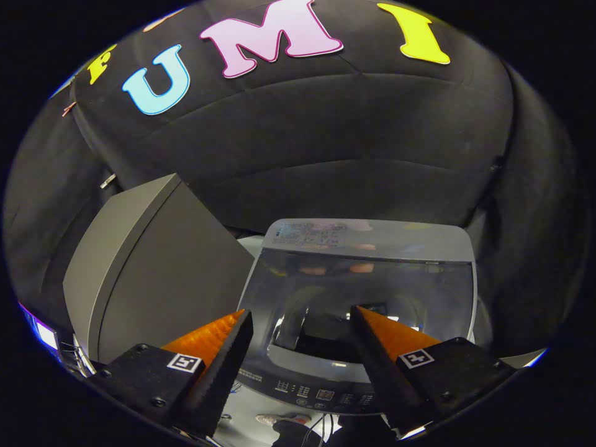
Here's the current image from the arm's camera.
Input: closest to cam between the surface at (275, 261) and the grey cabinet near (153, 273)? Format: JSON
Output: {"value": "grey cabinet near (153, 273)"}
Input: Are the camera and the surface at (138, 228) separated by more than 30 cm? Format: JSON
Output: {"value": false}
